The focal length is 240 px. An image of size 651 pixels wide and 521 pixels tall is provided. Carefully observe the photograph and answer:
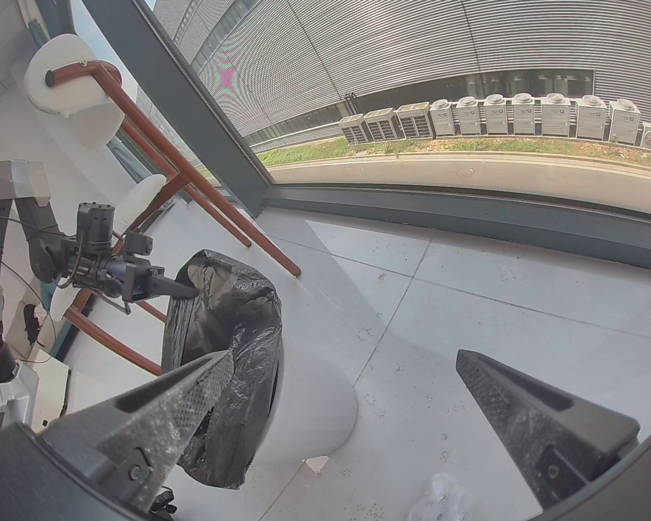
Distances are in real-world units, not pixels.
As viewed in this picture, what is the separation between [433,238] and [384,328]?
9.44 inches

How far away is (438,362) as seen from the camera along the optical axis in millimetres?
361

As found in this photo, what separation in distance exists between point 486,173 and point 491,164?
0.082ft

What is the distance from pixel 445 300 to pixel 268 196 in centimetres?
81.2

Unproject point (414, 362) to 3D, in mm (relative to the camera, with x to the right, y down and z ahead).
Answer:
(154, 182, 383)

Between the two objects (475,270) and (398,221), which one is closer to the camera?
(475,270)

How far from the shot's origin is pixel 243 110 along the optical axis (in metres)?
0.719

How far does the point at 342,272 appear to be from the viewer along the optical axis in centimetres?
59.7

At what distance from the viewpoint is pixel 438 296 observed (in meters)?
0.430

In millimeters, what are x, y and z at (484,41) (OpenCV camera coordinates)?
(236, -328, 218)

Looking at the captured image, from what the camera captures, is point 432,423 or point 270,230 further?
point 270,230

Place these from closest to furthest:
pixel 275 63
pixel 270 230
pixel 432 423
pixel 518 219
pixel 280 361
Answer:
pixel 280 361
pixel 432 423
pixel 518 219
pixel 275 63
pixel 270 230

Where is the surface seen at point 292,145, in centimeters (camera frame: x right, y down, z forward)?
(-11.6, -38.0, 73.5)

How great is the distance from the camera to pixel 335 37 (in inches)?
13.84

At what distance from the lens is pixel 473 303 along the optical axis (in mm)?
385

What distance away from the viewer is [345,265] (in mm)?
608

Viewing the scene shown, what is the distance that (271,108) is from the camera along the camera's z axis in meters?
0.639

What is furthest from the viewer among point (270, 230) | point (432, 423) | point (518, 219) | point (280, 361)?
point (270, 230)

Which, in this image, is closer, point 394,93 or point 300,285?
point 394,93

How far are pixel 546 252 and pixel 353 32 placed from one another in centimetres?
57.0

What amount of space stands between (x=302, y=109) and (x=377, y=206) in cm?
34.1

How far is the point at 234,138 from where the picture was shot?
852 millimetres

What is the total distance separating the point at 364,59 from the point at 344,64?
2.07 inches
